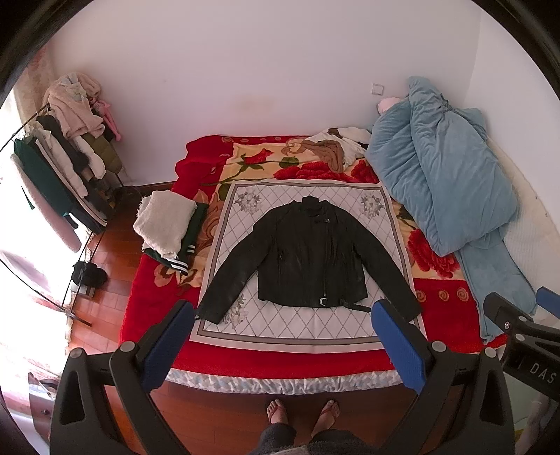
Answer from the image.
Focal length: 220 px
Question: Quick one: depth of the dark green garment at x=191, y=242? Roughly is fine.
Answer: About 982mm.

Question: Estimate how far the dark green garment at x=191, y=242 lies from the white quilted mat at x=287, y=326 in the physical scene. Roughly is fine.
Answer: About 596mm.

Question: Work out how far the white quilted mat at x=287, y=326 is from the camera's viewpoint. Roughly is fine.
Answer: About 788mm.

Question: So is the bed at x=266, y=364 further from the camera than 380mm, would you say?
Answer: Yep.

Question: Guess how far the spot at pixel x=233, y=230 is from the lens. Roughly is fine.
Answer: About 1055mm.

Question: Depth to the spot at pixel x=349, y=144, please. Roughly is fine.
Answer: About 1348mm.

